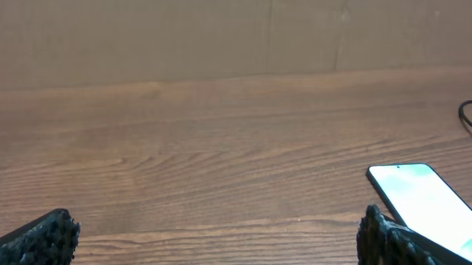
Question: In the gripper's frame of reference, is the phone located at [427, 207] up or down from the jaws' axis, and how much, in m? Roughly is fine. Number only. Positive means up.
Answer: -0.14

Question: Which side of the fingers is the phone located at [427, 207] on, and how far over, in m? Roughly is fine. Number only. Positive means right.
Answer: +0.21

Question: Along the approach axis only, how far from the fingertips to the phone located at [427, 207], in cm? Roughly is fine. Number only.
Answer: 16

